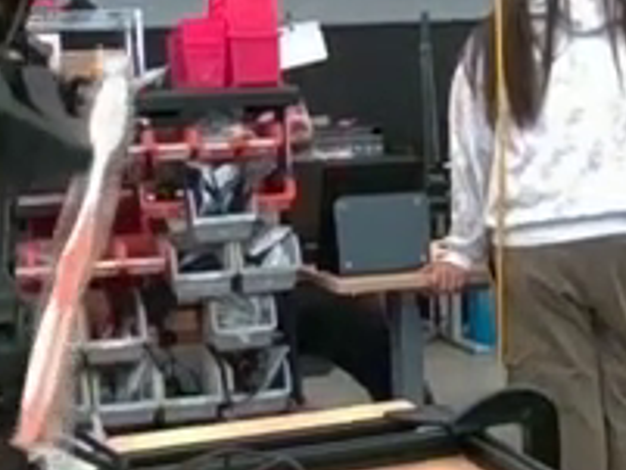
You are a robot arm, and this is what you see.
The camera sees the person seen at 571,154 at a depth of 2.34m.
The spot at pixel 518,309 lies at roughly 2.43m from the camera.
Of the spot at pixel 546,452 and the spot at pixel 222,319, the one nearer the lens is the spot at pixel 546,452.
